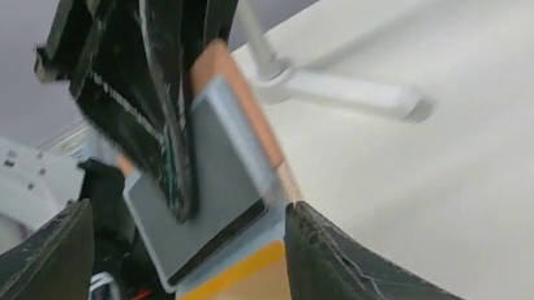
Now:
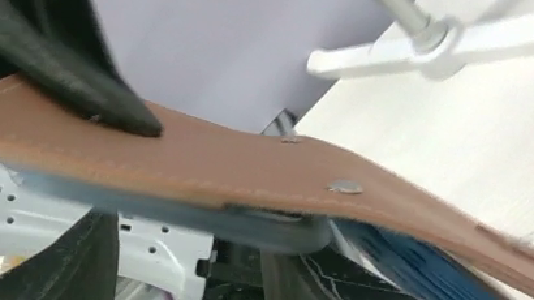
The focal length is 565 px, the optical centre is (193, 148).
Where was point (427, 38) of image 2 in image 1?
[269, 70]
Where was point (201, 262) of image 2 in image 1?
[70, 203]
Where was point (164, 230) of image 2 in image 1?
[43, 170]
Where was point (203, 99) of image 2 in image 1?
hidden
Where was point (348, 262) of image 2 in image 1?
on the gripper
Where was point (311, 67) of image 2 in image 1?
hidden
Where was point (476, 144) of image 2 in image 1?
hidden
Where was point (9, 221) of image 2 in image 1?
out of view
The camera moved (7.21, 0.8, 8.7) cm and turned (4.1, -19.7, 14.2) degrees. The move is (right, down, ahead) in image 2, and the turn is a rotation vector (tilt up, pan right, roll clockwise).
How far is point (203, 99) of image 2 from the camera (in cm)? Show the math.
In image 1: hidden, so can't triangulate
Depth ~ 72.8 cm
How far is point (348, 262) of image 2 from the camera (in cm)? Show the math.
In image 1: it moves with the camera, so can't triangulate
Depth ~ 10.1 cm
